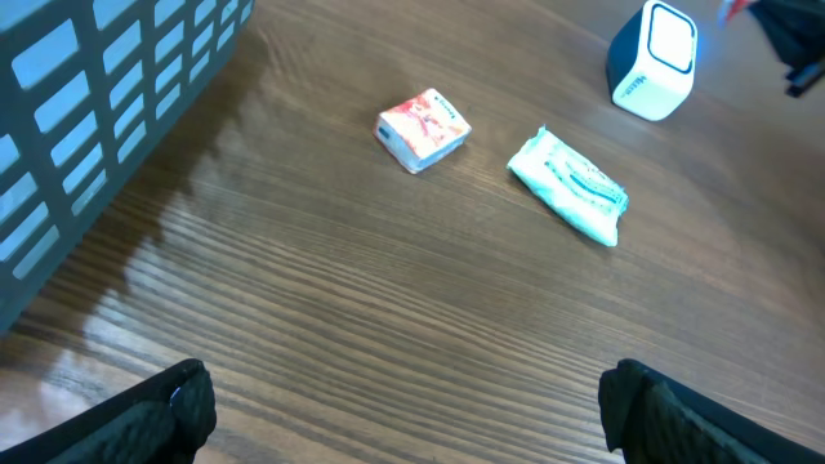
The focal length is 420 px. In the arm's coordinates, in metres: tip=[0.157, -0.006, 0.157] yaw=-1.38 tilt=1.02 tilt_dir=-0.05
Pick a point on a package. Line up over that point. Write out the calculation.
Package: pixel (562, 178)
Going straight down, the gripper lands at: (300, 434)
Error right in the picture: about 0.203 m
Error up in the picture: about 0.218 m
Picture right, in the arm's axes = (cos(yaw), sin(yaw)) = (cos(-1.38), sin(-1.38)) = (0.190, -0.982)
Picture up, in the arm's axes = (-sin(yaw), cos(yaw)) = (0.982, 0.190)
Move = error right * picture right + error up * picture up = 0.203 * (0.190, -0.982) + 0.218 * (0.982, 0.190) = (0.253, -0.158) m
New position = tip + move = (0.157, -0.006) + (0.253, -0.158) = (0.410, -0.164) m
Length of the move = sqrt(0.253^2 + (-0.158)^2) = 0.298 m
Lined up already (within 0.02 m)? 0.298 >= 0.02, so no
